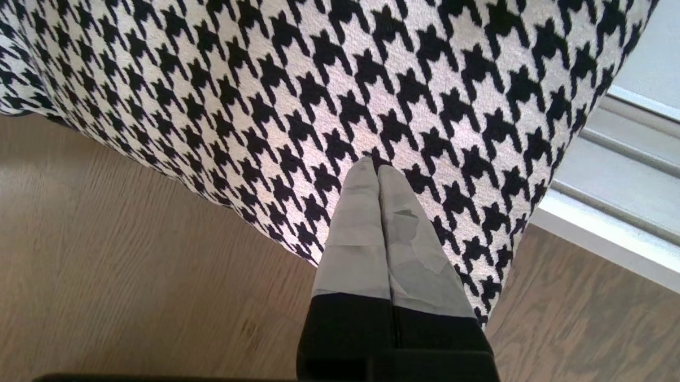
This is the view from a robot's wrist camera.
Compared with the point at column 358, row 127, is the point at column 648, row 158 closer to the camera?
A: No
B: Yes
A
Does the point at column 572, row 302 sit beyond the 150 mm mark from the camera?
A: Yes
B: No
A
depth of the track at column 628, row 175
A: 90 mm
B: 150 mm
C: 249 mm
C
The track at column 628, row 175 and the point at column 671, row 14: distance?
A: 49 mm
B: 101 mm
B
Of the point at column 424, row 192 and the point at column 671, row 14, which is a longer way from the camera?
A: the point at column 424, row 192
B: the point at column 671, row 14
B
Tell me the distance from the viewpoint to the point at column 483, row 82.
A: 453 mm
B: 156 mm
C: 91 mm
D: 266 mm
B
